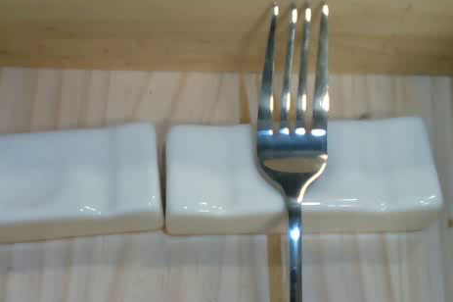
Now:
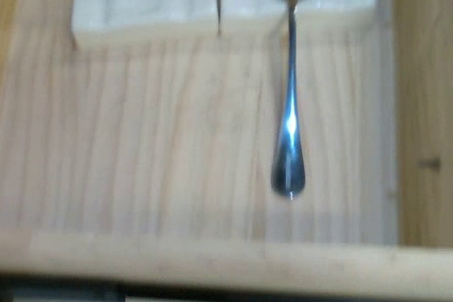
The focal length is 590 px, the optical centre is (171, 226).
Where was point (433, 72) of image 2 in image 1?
out of view
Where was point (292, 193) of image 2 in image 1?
out of view
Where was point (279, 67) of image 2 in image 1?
[270, 298]
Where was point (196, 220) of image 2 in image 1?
out of view
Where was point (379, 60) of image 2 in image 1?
[443, 293]
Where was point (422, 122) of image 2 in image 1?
out of view
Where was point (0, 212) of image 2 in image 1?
out of view
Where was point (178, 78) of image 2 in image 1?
out of view
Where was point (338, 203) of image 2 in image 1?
out of view
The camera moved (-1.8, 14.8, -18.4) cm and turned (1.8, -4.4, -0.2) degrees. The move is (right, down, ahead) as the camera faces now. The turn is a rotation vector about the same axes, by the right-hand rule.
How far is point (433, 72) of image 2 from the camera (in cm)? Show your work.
Match in image 1: out of view, so can't triangulate
Depth by eye ~ 34.6 cm
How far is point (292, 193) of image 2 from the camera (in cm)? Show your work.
Match in image 1: out of view, so can't triangulate
Depth by eye ~ 38.4 cm
